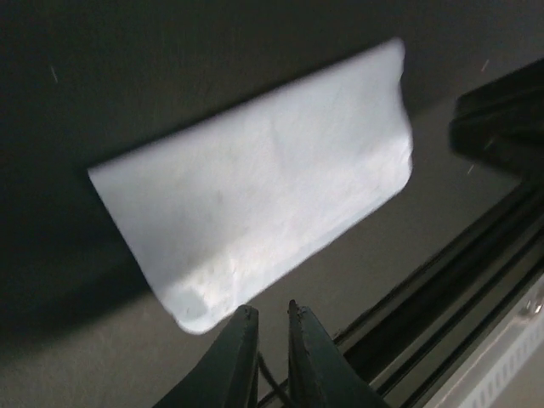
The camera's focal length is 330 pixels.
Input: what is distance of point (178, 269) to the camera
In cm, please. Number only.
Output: 12.0
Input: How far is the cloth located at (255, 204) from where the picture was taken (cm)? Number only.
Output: 13.1
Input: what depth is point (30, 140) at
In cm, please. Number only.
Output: 9.1
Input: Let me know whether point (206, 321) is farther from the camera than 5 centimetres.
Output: Yes
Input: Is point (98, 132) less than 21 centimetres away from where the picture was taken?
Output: Yes
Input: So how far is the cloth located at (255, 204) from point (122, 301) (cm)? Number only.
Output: 5.8
